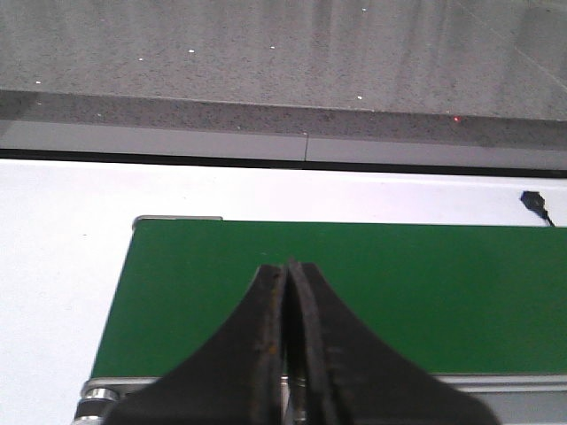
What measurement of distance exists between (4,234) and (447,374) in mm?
442

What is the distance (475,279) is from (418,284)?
5.1 centimetres

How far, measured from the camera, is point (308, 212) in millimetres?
526

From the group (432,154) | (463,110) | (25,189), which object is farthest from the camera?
(432,154)

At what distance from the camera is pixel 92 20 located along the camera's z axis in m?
0.713

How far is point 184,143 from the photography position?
57.3 cm

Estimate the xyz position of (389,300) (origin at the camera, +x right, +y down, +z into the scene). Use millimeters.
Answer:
(83, 85, 344)

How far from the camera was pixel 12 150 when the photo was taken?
570 mm

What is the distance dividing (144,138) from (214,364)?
20.99 inches

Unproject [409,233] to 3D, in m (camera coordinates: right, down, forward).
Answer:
(0.117, 0.038, 0.406)

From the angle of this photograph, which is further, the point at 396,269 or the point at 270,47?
the point at 270,47

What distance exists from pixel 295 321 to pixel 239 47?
0.630 m

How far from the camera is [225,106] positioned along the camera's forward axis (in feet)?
1.739

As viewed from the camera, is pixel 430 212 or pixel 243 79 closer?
pixel 430 212

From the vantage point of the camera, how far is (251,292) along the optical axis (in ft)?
0.329

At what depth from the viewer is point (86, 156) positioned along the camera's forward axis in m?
0.579

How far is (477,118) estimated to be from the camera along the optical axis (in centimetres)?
55.3

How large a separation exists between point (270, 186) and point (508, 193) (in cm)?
31.9

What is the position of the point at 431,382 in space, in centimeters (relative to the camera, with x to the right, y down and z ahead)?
(2.2, 2.8, 6.4)

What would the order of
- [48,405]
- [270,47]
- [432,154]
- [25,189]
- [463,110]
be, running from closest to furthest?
1. [48,405]
2. [25,189]
3. [463,110]
4. [432,154]
5. [270,47]

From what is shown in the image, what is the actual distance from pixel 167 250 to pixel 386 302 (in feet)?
0.606

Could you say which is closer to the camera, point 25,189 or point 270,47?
point 25,189

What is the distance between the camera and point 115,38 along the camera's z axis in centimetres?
66.0
